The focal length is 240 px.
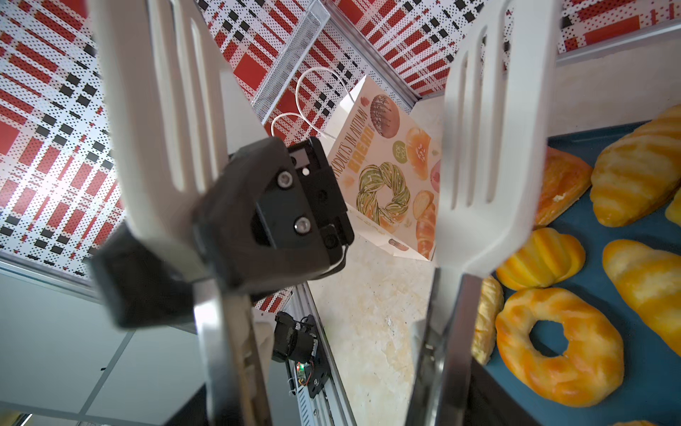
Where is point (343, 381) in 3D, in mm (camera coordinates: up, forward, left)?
(-329, 483, 3)

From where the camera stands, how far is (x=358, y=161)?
1.256 ft

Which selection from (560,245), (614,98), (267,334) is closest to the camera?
(267,334)

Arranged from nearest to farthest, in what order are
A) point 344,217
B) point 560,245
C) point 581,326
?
point 344,217 < point 581,326 < point 560,245

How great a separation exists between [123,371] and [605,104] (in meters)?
1.346

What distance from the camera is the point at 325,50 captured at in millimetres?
763

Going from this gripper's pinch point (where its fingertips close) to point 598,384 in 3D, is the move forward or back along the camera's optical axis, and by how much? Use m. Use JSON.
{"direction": "forward", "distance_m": 0.115}

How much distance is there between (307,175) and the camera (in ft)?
0.460

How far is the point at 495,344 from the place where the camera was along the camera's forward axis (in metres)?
0.304

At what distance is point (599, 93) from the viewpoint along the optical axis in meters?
0.357

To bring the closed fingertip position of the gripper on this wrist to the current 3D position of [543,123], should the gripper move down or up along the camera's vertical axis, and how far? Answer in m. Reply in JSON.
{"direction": "up", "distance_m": 0.068}

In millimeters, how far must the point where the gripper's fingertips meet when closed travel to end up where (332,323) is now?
561

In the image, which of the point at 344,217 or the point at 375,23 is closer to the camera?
the point at 344,217

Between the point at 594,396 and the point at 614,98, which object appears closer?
the point at 594,396

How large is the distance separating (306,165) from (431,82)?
78.2cm

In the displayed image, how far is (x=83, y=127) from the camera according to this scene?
2.012 feet

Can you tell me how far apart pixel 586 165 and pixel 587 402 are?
246 mm

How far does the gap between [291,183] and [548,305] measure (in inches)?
12.14

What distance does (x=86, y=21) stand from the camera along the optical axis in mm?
572

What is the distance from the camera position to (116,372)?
770 mm

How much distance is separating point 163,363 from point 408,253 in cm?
91.8

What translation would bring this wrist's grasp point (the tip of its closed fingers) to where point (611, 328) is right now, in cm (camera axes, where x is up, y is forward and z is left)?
(-5.4, 12.6, -24.8)

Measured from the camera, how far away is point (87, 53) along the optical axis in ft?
1.920

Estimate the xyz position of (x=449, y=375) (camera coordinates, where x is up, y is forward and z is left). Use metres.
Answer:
(-0.041, 0.062, -0.027)

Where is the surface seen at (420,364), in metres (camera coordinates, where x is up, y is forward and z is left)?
(-0.044, 0.071, -0.022)

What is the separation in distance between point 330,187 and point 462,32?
0.633m

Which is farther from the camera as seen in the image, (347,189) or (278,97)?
(278,97)
